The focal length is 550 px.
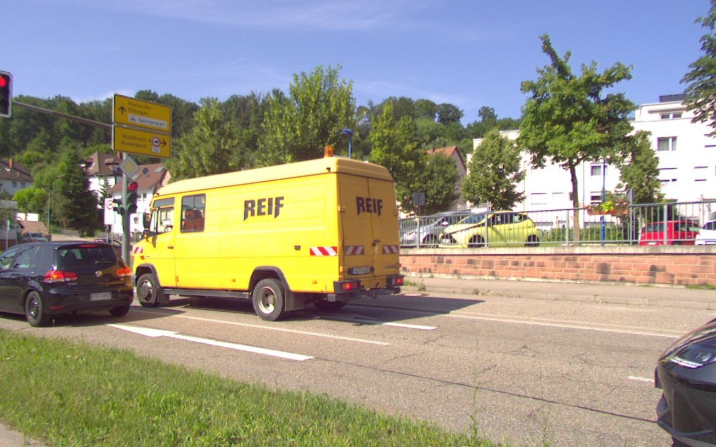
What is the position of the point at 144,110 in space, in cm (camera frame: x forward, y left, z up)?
(1937, 773, 396)

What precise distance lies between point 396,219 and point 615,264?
7.04m

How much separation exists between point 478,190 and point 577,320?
100ft

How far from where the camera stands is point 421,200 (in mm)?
27766

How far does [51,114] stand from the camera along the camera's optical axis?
1708cm

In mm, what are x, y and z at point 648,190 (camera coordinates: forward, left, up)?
(44310, -22709, 2515)

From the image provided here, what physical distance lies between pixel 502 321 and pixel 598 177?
50.5m

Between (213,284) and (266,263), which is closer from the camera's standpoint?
(266,263)

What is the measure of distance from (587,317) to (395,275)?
133 inches

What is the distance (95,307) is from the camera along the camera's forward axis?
9301 millimetres

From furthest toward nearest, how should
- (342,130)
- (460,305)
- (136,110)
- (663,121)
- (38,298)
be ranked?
1. (663,121)
2. (342,130)
3. (136,110)
4. (460,305)
5. (38,298)

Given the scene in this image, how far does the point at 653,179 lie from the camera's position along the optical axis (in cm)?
4459

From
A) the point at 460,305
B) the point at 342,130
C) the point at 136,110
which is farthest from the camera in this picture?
the point at 342,130

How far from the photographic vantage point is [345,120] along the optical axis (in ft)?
71.4

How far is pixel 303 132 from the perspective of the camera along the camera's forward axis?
2272 centimetres

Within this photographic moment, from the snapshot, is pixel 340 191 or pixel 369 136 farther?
pixel 369 136

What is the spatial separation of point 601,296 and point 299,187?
6.93 meters

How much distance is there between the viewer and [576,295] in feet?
39.6

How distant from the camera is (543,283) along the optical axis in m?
15.0

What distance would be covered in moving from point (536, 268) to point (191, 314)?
947cm

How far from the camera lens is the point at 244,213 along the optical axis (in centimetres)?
1001

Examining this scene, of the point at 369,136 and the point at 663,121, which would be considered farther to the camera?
the point at 663,121

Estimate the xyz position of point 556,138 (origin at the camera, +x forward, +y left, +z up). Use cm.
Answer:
(1616, -569, 239)
